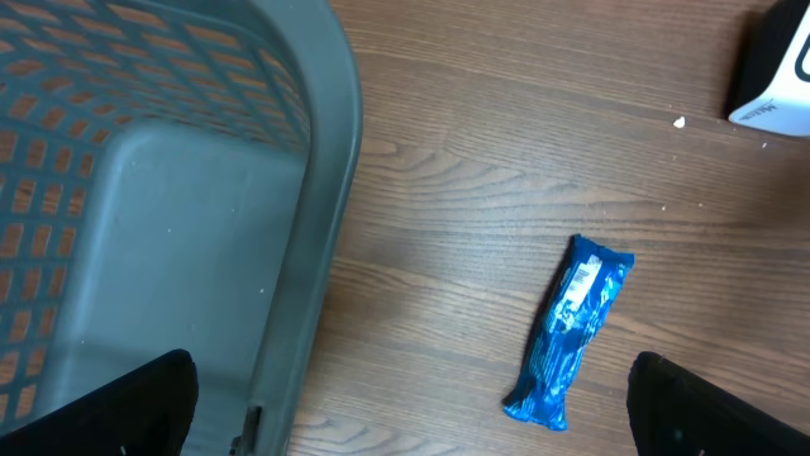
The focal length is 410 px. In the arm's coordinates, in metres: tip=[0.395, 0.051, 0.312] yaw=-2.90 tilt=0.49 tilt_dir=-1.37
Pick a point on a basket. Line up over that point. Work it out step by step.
Basket: at (170, 93)
Spot straight below the gripper: (398, 274)
Gap right in the image: about -0.175 m
Gap up in the image: about 0.142 m
Image right, in the arm's axes = (cos(yaw), sin(yaw)) = (cos(-2.90), sin(-2.90)) = (-0.971, -0.239)
Image up, in the arm's axes = (-sin(yaw), cos(yaw)) = (0.239, -0.971)
Move = gap right * image right + gap up * image up = -0.175 * (-0.971, -0.239) + 0.142 * (0.239, -0.971) = (0.204, -0.096) m
Target = tip + move = (0.395, 0.051) + (0.204, -0.096) = (0.599, -0.045) m
Distance to move = sqrt(0.204^2 + (-0.096)^2) = 0.225 m
Lined up before moving (within 0.02 m)? 0.225 >= 0.02, so no
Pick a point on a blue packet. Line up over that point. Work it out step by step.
Blue packet: at (598, 267)
Spot straight below the gripper: (398, 274)
Gap right in the image: about 0.187 m
Gap up in the image: about 0.010 m
Image right, in the arm's axes = (cos(yaw), sin(yaw)) = (cos(-2.90), sin(-2.90)) = (-0.971, -0.239)
Image up, in the arm's axes = (-sin(yaw), cos(yaw)) = (0.239, -0.971)
Move = gap right * image right + gap up * image up = 0.187 * (-0.971, -0.239) + 0.010 * (0.239, -0.971) = (-0.179, -0.054) m
Target = tip + move = (0.395, 0.051) + (-0.179, -0.054) = (0.216, -0.003) m
Distance to move = sqrt((-0.179)^2 + (-0.054)^2) = 0.187 m
Lined up before moving (within 0.02 m)? 0.187 >= 0.02, so no
